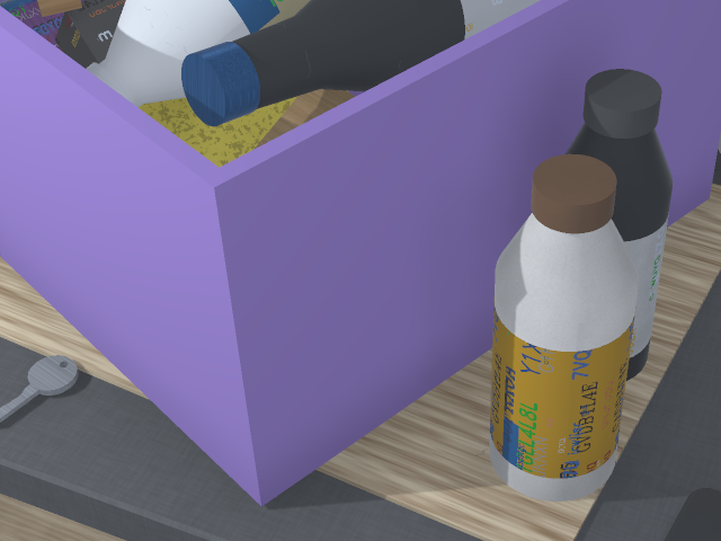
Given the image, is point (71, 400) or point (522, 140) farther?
point (71, 400)

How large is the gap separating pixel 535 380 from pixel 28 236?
26.3 cm

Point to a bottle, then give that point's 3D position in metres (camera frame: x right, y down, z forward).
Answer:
(330, 51), at (-0.012, -0.090, 0.537)

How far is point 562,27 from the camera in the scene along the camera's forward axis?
1.732ft

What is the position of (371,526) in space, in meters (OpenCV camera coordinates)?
(0.004, 0.107, 0.546)

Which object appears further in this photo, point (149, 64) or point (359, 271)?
point (149, 64)

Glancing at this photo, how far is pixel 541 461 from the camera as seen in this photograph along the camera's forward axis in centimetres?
53.3

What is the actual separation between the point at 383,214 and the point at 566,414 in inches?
4.16

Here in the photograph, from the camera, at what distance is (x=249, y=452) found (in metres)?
0.534

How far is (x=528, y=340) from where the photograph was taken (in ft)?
1.615

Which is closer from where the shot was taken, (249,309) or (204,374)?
(249,309)

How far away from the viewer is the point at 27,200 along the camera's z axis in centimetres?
60.3

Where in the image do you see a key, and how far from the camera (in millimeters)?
(41, 382), 608 millimeters

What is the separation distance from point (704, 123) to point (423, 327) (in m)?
0.192

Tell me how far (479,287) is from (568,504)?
10.3 cm

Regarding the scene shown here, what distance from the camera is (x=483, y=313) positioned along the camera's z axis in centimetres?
59.7

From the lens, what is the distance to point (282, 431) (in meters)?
0.536

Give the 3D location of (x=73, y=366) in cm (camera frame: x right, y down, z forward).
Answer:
(-13.4, 4.5, 61.5)

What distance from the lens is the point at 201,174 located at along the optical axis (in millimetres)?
446
